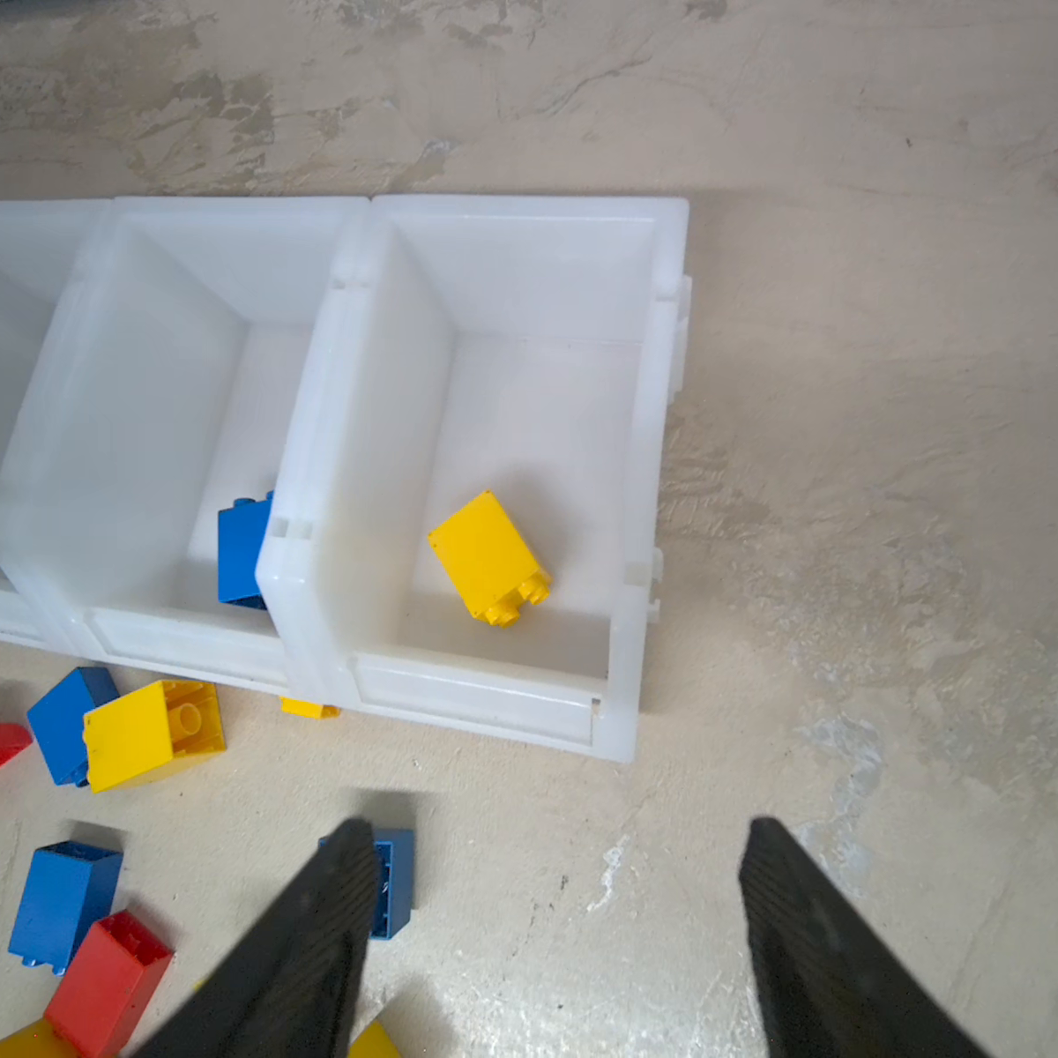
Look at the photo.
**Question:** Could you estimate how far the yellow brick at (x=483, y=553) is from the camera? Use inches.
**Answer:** about 9.2 inches

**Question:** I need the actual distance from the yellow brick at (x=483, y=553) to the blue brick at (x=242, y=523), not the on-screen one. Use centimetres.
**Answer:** about 10.9 centimetres

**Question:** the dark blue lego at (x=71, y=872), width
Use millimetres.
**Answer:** about 36 millimetres

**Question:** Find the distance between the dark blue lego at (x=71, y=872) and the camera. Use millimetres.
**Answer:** about 256 millimetres

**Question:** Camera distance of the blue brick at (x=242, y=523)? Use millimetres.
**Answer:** about 257 millimetres

